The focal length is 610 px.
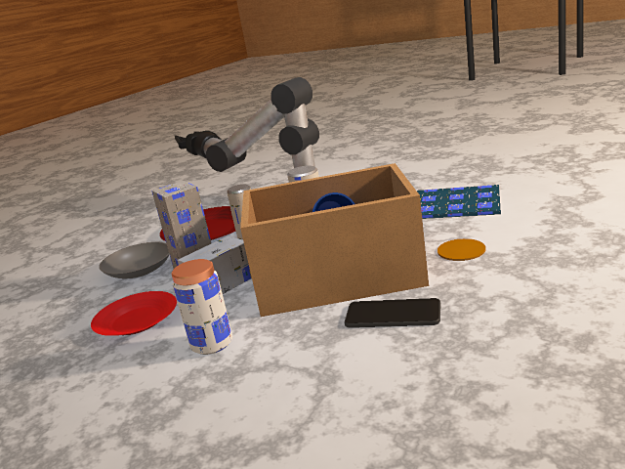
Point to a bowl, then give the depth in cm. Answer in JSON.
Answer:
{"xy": [135, 260], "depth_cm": 138.8}

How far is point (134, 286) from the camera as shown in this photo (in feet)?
4.17

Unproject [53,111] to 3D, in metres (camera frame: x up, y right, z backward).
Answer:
(0.754, -1.594, -3.757)

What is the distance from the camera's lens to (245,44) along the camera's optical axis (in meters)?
5.22

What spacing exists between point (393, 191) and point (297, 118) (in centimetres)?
40.1

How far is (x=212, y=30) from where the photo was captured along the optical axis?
487.4cm

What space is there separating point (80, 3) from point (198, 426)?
3.73 m

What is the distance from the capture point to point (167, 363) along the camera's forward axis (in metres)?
0.98

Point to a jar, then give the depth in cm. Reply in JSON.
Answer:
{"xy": [201, 306], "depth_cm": 94.4}

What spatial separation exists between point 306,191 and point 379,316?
0.32 metres

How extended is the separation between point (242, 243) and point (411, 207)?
35.1cm

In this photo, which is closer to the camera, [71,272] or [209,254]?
[209,254]

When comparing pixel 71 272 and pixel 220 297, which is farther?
pixel 71 272

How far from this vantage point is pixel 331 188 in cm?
118.7

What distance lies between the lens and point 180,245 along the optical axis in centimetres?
119.1

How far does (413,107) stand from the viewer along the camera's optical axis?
94.29 inches

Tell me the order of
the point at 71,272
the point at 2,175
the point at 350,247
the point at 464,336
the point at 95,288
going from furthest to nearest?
the point at 2,175 → the point at 71,272 → the point at 95,288 → the point at 350,247 → the point at 464,336

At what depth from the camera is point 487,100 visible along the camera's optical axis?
7.578ft

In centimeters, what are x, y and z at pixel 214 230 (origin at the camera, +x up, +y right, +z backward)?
(1.1, -24.0, -149.2)
